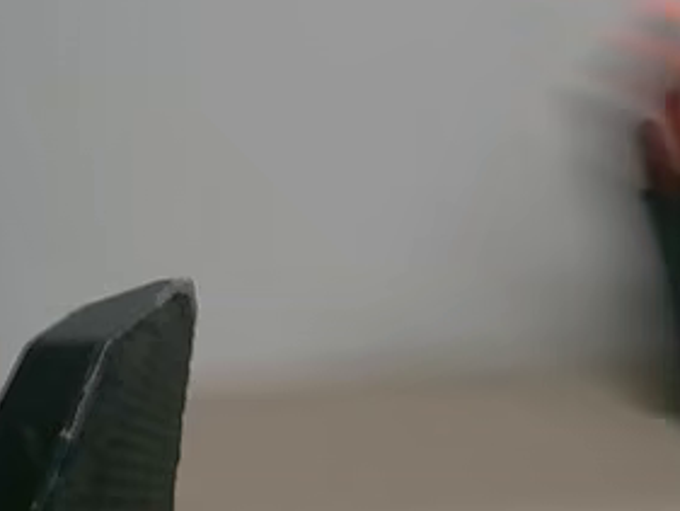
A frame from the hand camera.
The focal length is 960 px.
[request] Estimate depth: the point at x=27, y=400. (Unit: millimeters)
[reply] about 71 mm
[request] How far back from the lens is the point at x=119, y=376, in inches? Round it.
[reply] about 3 in
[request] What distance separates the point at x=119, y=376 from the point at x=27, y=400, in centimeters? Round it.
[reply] about 1 cm
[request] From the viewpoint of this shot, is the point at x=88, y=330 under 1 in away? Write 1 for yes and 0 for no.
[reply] 0
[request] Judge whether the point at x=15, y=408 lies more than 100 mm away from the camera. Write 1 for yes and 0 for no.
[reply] 0
